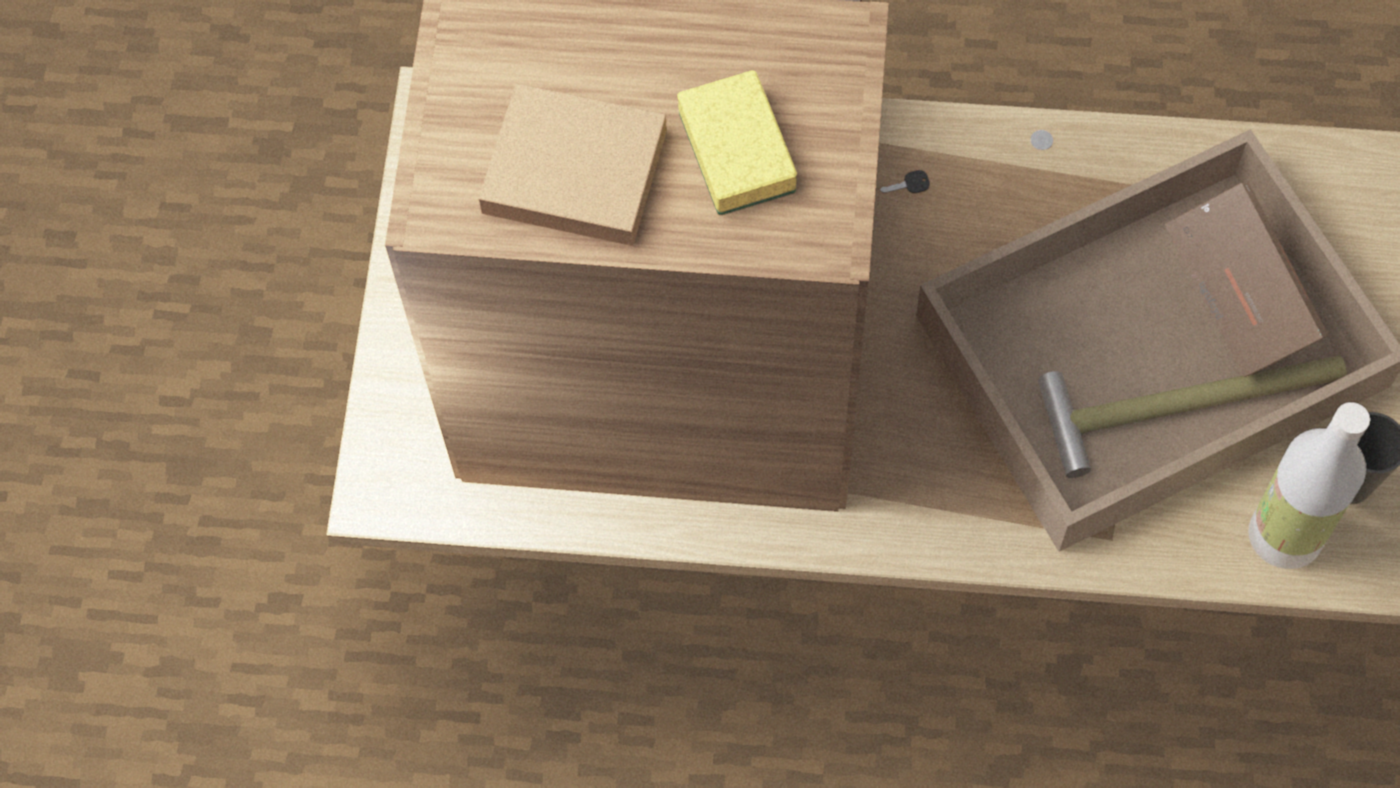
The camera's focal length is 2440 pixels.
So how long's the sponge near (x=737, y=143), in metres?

About 0.11 meters

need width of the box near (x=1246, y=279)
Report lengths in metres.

About 0.09 meters

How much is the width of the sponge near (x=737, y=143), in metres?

About 0.07 meters

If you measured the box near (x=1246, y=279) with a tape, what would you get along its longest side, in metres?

About 0.18 meters

